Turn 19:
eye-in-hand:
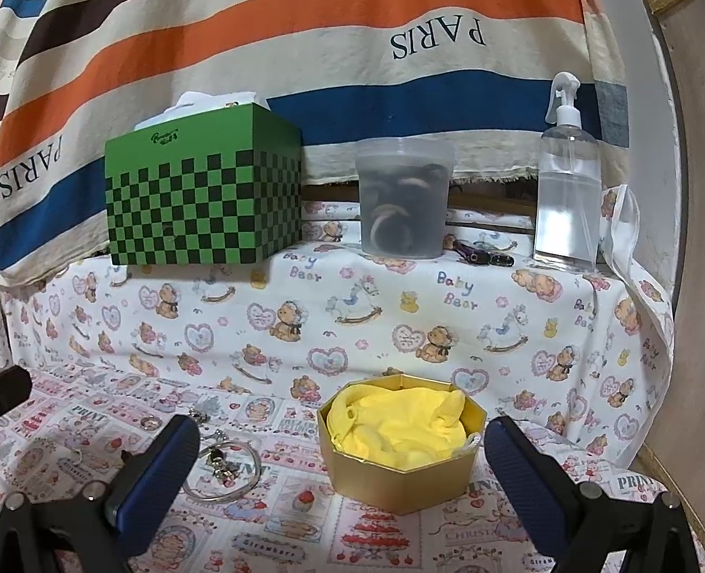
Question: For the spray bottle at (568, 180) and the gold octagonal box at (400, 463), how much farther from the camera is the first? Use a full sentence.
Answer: From the viewpoint, the spray bottle at (568, 180) is farther than the gold octagonal box at (400, 463) by approximately 87 mm.

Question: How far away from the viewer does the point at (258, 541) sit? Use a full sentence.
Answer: Along the camera's viewing axis, the point at (258, 541) is 149 mm out.

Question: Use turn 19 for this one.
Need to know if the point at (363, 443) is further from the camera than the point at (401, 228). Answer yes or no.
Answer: No

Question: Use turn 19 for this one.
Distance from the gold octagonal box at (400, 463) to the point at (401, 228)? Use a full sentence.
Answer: The 3D distance between the point at (401, 228) and the gold octagonal box at (400, 463) comes to 186 mm.

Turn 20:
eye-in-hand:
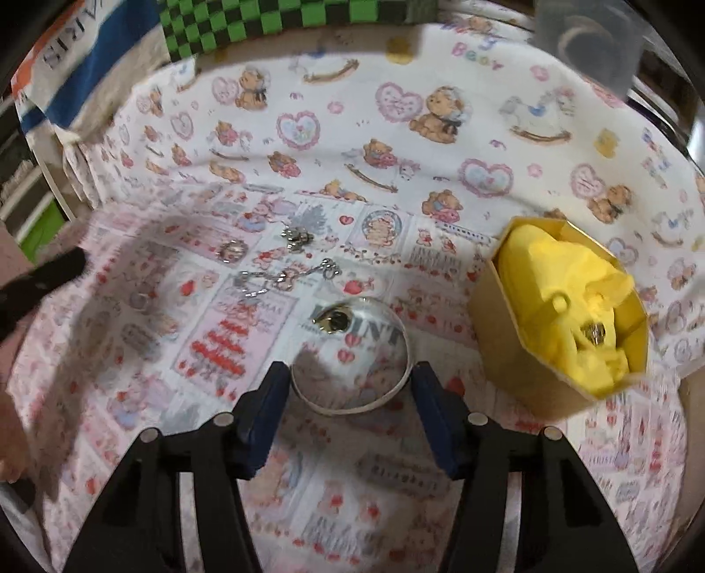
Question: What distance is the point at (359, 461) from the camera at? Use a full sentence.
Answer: The camera's distance to the point at (359, 461) comes out to 104 mm.

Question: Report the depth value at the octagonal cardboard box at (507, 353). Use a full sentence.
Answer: By my estimate, the octagonal cardboard box at (507, 353) is 105 mm from the camera.

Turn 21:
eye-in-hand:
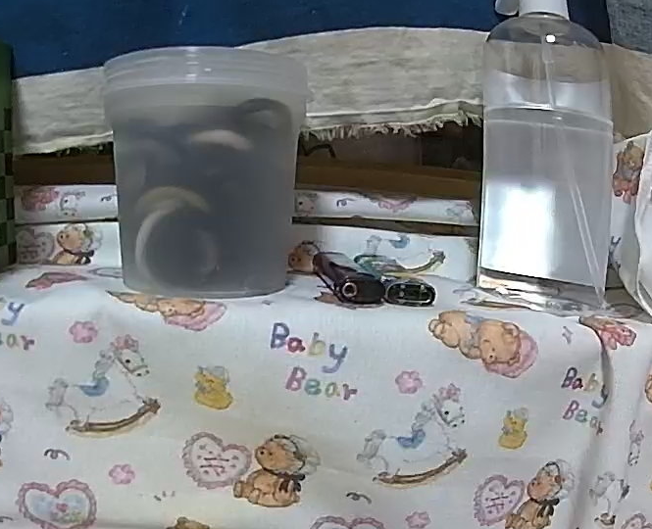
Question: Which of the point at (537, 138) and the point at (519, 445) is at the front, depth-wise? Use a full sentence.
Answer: Of the point at (537, 138) and the point at (519, 445), the shallower in depth is the point at (519, 445).

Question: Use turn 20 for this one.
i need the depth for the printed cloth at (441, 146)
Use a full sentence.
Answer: From the lens, the printed cloth at (441, 146) is about 139 mm away.

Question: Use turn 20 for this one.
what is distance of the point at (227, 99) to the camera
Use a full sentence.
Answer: By my estimate, the point at (227, 99) is 150 mm from the camera.

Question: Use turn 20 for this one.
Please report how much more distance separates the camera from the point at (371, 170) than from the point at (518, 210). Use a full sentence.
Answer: With the point at (518, 210) set to zero depth, the point at (371, 170) sits at 26 mm.

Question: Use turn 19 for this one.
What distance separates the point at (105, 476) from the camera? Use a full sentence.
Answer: The estimated depth of the point at (105, 476) from the camera is 174 mm.

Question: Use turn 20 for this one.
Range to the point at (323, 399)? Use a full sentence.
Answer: The point at (323, 399) sits 123 mm from the camera.

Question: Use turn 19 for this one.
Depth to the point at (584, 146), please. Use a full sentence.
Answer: The point at (584, 146) lies at roughly 253 mm from the camera.

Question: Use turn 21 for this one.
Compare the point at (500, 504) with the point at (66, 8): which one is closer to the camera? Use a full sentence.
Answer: Between the point at (500, 504) and the point at (66, 8), the one more in the foreground is the point at (500, 504).

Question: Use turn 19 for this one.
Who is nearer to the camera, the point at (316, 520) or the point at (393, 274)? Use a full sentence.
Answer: The nearer to the camera, of the point at (316, 520) and the point at (393, 274), is the point at (316, 520).

